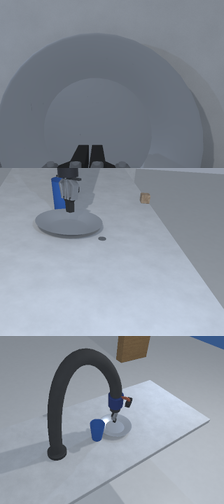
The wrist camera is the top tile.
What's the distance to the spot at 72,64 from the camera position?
0.199 m.
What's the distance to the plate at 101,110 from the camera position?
0.206 m.
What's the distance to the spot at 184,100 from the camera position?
0.182 m.
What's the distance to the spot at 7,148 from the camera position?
0.204 m.
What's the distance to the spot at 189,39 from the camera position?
0.197 m.
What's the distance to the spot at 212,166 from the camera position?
0.203 m.
